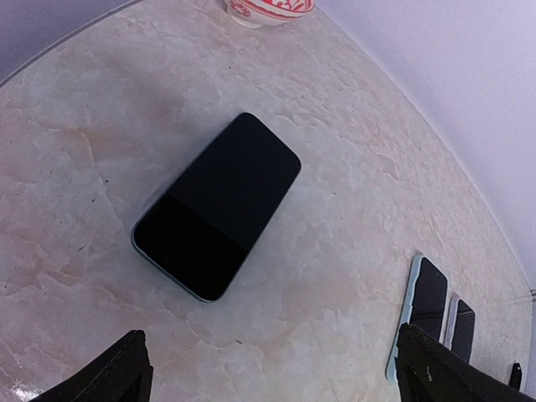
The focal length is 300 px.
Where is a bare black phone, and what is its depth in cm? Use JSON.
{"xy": [198, 234], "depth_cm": 18.6}
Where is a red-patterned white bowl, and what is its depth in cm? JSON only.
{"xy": [249, 12], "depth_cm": 25.2}
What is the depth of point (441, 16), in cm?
34.2
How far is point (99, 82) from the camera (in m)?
0.190
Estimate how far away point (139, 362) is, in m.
0.085
